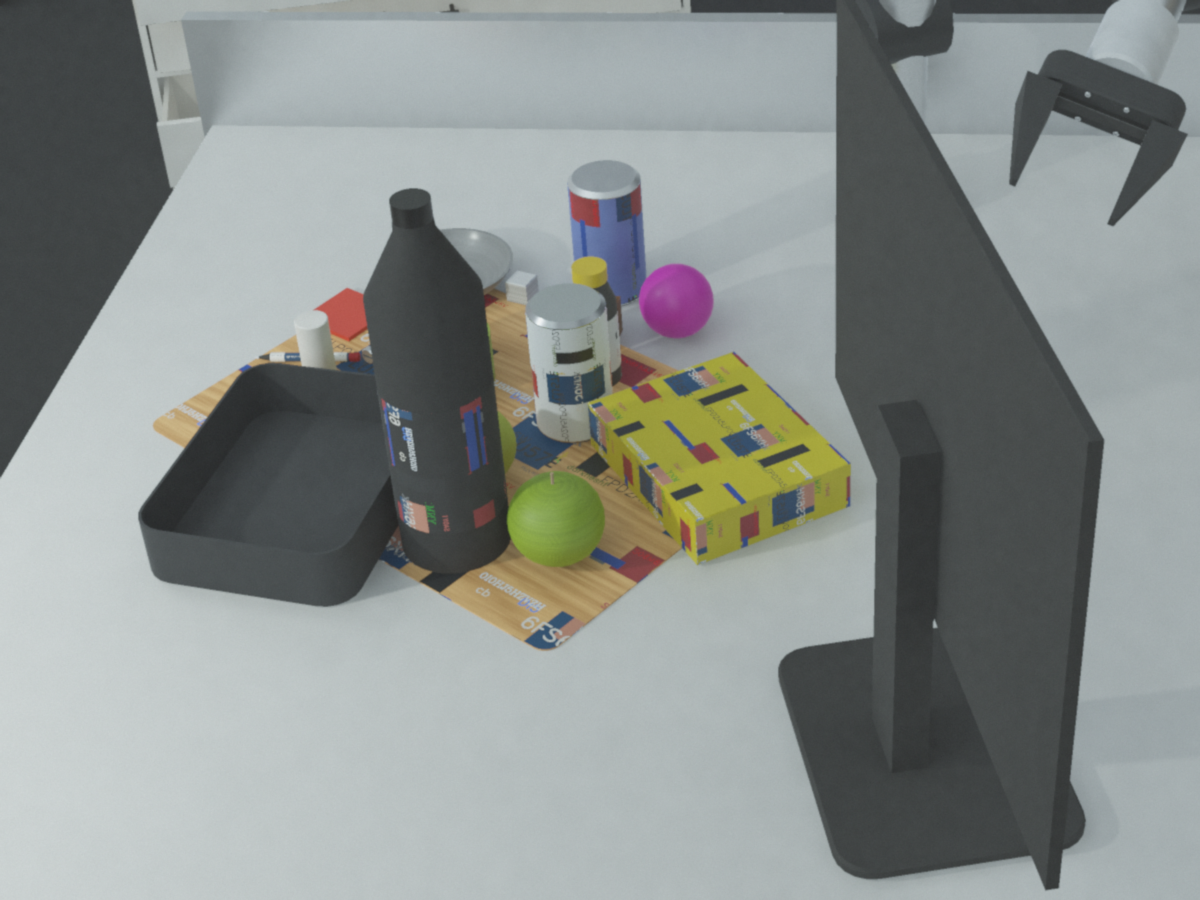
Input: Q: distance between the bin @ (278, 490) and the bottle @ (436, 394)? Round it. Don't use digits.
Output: twenty-six centimetres
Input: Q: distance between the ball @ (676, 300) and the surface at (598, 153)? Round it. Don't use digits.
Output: thirty-eight centimetres
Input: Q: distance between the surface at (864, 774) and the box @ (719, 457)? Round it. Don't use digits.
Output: thirty-three centimetres
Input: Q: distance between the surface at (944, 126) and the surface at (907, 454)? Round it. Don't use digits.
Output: ninety-five centimetres
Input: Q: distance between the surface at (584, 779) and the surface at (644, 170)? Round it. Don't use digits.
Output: eighty-five centimetres
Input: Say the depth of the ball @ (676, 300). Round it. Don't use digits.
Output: one hundred eighty-two centimetres
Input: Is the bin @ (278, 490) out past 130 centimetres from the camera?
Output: yes
